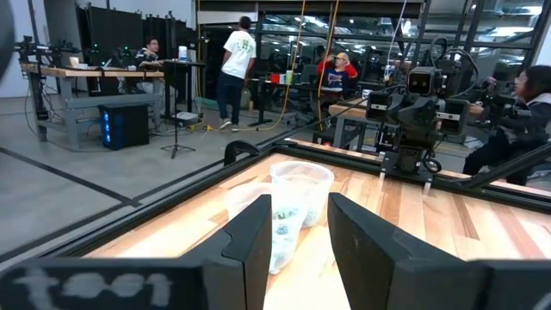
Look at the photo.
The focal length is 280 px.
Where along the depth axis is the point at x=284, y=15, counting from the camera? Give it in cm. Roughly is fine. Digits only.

450

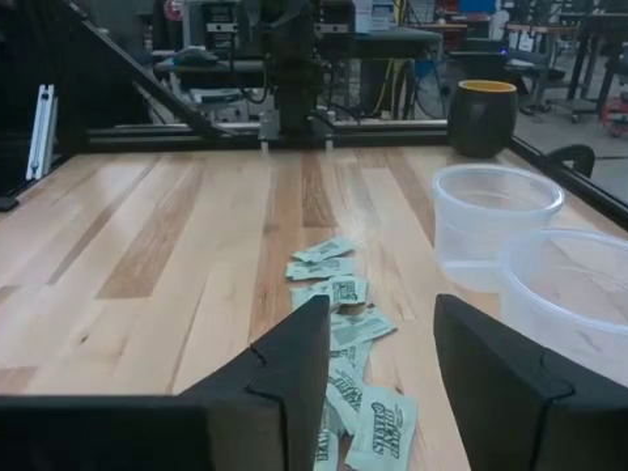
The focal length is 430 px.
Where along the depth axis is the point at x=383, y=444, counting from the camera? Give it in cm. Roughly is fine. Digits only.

24

